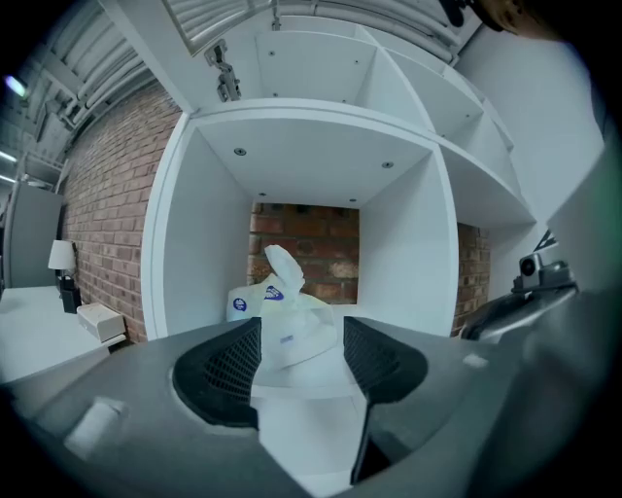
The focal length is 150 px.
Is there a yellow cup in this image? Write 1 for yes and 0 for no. 0
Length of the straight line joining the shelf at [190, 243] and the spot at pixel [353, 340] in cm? Around 16.7 cm
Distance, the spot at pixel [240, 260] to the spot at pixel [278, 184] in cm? Around 15.7 cm
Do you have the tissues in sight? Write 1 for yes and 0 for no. 1
